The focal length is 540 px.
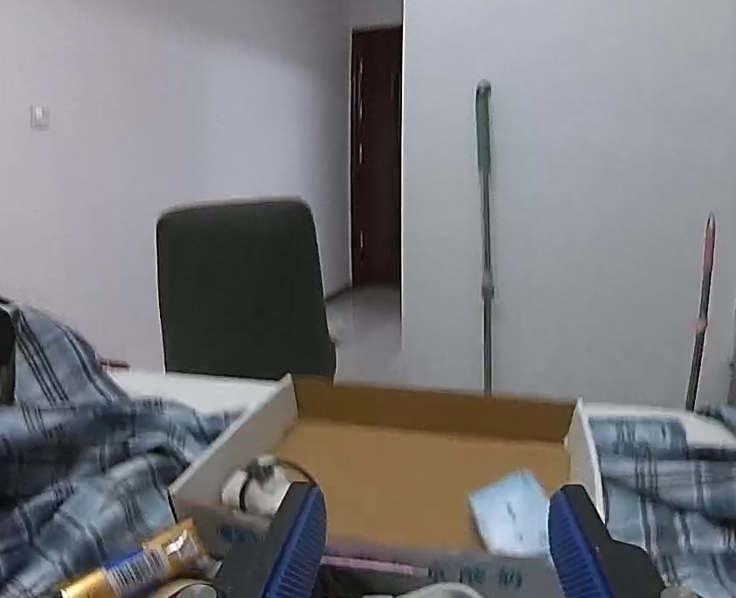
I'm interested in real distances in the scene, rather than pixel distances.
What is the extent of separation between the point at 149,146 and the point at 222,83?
67.1 cm

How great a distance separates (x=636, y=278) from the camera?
1.287m

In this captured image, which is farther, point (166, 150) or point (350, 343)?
point (350, 343)

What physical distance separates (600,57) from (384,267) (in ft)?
10.459

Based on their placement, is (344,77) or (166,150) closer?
(166,150)

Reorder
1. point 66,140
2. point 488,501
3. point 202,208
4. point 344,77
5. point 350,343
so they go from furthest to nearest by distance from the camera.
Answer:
point 344,77 > point 350,343 > point 66,140 > point 202,208 > point 488,501

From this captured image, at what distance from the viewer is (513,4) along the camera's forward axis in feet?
4.121

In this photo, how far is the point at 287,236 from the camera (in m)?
1.134

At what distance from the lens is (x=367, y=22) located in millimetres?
3974

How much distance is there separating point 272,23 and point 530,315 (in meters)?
2.612

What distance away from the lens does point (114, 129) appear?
1.987 m

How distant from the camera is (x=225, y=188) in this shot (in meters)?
2.813

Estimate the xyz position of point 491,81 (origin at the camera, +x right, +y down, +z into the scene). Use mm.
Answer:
(313, -586, 1326)

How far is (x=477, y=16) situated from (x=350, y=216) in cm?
315.9

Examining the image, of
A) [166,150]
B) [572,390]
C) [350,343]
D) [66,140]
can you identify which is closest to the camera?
[572,390]

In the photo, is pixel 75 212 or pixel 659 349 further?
pixel 75 212

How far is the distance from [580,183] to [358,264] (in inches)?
125.50

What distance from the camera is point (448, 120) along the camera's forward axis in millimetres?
1388

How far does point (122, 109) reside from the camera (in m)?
2.010

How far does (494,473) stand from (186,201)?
2436mm

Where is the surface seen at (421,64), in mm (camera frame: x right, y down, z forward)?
(132, -650, 1380)

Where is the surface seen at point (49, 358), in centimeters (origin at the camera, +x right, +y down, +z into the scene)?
(-25.5, 3.9, 37.2)

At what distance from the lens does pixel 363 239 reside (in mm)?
4355
